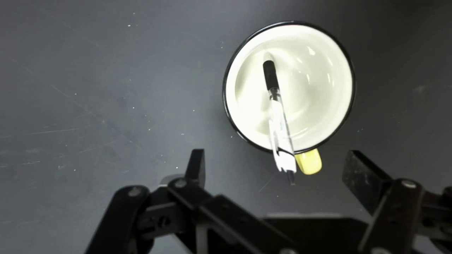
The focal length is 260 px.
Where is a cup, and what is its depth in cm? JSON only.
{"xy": [313, 64], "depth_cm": 19.7}
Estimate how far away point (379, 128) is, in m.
0.276
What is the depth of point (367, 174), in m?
0.133
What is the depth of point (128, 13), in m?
0.266
